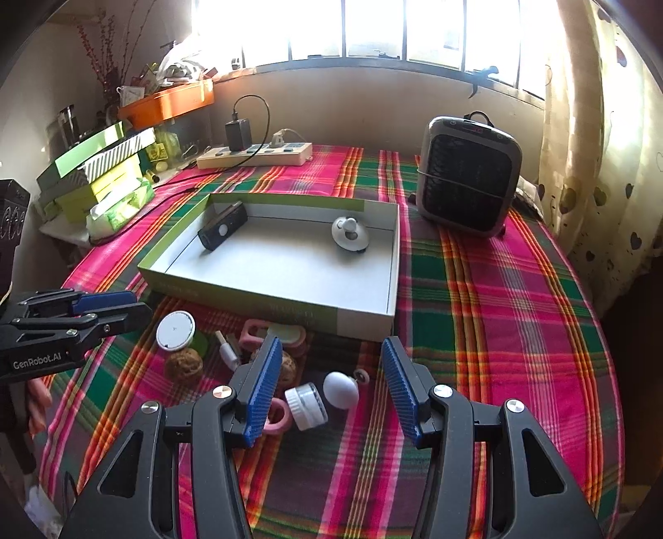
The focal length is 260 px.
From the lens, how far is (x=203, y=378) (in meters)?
0.16

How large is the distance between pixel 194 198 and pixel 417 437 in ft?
1.42

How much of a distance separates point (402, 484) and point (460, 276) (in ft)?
0.62

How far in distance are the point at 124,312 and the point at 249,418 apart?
12.2 cm

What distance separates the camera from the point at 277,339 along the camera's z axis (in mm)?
112

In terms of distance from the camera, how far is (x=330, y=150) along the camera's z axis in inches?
19.42

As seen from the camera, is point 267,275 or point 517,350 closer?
point 517,350

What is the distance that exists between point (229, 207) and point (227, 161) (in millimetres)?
248

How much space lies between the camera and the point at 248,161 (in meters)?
0.44

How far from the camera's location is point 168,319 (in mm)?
162

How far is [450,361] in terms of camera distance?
167mm

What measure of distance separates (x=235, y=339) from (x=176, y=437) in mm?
121

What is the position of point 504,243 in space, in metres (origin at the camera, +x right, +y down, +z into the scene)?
(0.223, -0.045, 0.268)

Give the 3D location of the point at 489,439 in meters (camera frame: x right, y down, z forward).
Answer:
(0.053, 0.054, 0.060)

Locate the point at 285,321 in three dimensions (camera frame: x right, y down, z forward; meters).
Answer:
(-0.033, 0.032, 0.187)

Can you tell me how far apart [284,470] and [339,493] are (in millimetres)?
36

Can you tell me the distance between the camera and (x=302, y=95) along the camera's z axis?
0.50 m

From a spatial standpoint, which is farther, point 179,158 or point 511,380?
point 179,158

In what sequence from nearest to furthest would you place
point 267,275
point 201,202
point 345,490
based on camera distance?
point 345,490 → point 267,275 → point 201,202

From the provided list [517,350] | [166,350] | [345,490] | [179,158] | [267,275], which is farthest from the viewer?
[179,158]

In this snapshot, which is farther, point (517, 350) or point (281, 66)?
point (281, 66)

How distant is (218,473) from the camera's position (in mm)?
43

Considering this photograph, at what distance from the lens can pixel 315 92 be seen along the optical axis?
1.611ft
